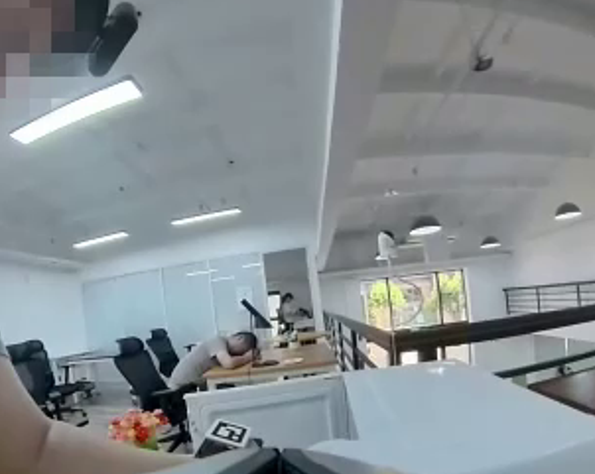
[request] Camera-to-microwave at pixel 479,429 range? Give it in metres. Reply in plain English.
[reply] 0.25 meters or so.
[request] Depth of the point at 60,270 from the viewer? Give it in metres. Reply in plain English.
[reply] Looks like 5.36 meters.
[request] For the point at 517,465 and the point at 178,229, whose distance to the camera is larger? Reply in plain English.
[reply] I'd go with the point at 178,229.
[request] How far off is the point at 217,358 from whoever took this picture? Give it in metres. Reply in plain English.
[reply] Estimated at 2.17 meters.
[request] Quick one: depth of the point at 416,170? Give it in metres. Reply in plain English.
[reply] About 5.27 meters from the camera.
